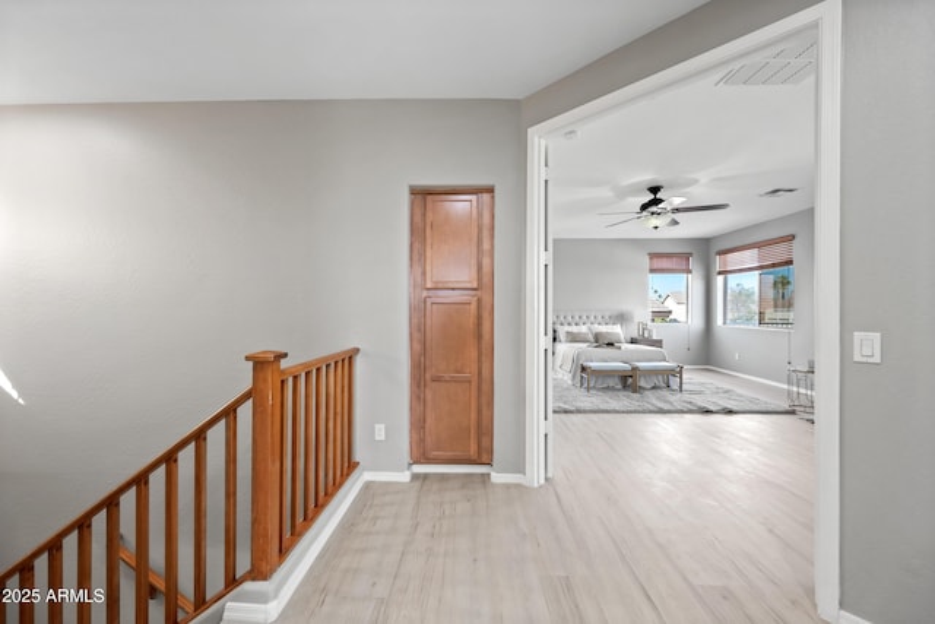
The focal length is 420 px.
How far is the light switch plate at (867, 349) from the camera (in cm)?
149.0
